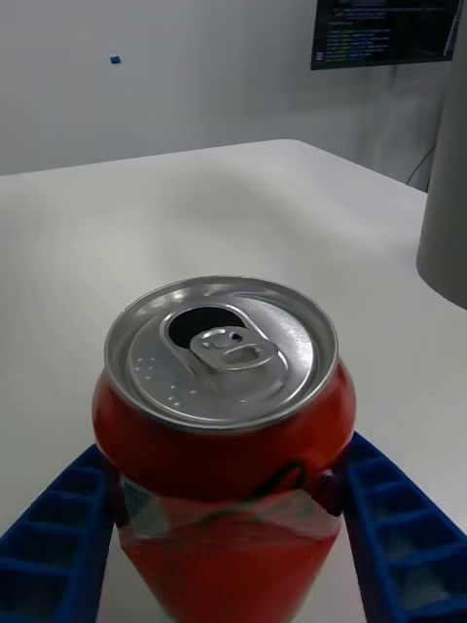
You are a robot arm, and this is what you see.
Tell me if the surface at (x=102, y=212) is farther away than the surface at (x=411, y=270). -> Yes.
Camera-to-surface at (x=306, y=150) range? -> 71.9cm.
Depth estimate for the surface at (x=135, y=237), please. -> 42.8cm.
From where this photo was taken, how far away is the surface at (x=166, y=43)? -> 127.7cm.
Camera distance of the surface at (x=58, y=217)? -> 47.9cm.
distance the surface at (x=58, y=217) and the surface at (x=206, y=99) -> 115.7cm.
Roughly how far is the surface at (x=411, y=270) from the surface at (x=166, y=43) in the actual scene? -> 132.6cm.
